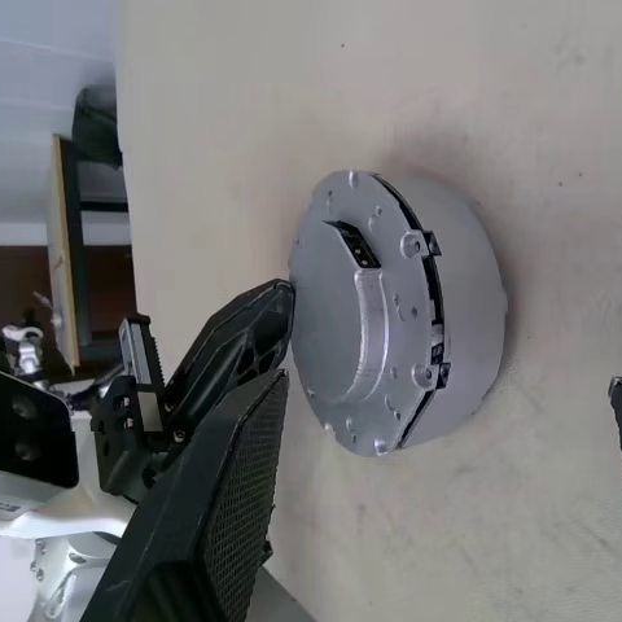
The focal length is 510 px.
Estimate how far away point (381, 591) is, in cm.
22.5
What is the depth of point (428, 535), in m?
0.20
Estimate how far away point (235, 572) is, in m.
0.07
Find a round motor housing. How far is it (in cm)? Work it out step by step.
Pixel: (401, 316)
Endpoints: (398, 178), (398, 447)
Size in the image = 447 - 178 = 269 px
Real size ~ 7.9 cm
Depth = focal length * real size / size in the image = 510 * 7.9 / 269 = 15.0 cm
